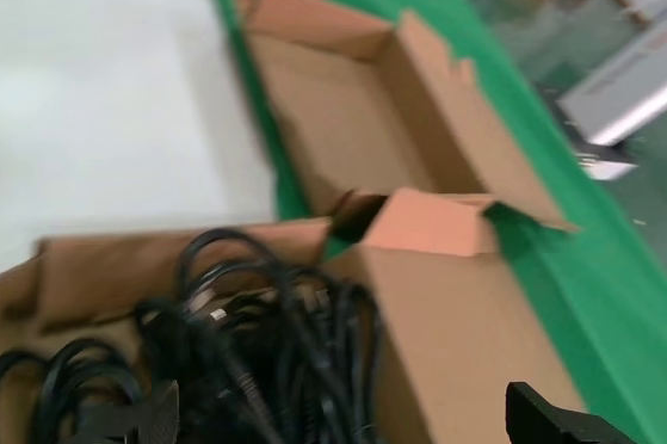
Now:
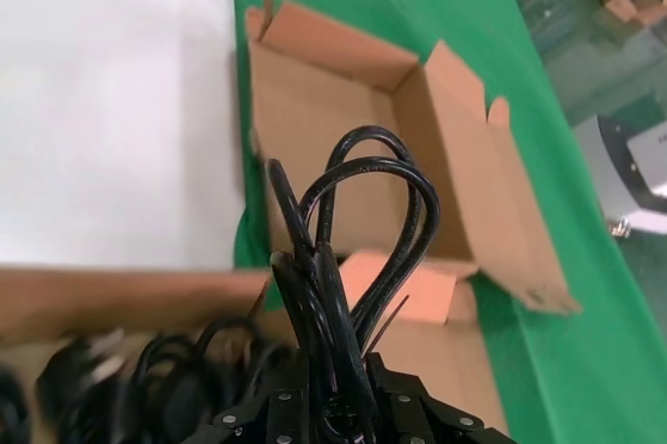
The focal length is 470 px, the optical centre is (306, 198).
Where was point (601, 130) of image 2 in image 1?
[537, 91]
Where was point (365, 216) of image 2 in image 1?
[381, 172]
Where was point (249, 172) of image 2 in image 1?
[273, 142]
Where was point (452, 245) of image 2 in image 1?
[465, 184]
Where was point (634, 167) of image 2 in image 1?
[568, 123]
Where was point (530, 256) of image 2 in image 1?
[526, 190]
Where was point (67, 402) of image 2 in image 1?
[179, 362]
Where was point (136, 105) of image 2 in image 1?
[152, 94]
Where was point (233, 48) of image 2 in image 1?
[225, 35]
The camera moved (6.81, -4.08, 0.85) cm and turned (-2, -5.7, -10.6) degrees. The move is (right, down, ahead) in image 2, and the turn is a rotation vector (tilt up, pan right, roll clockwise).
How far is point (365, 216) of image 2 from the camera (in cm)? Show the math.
Match in image 1: (381, 172)
Lens distortion: small
Without the rotation = (381, 172) rotated by (2, 5.7, 10.6) degrees = (435, 174)
Shift in x = 435 − 365 = 70 px
Pixels from centre = 435 − 306 = 129 px
Depth = (focal length × move right − pixels from centre × move ahead) / shift = (470 × 6.81 − 129 × 0.85) / 70 = (3200.7 − 109.65) / 70 = 3091.05 / 70 = 44.2 cm
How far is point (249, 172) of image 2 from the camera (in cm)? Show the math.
Match in image 1: (273, 142)
Lens distortion: small
Without the rotation = (273, 142) rotated by (2, 5.7, 10.6) degrees = (332, 125)
Shift in x = 332 − 249 = 83 px
Pixels from centre = 332 − 306 = 26 px
Depth = (focal length × move right − pixels from centre × move ahead) / shift = (470 × 6.81 − 26 × 0.85) / 83 = (3200.7 − 22.1) / 83 = 3178.6 / 83 = 38.3 cm
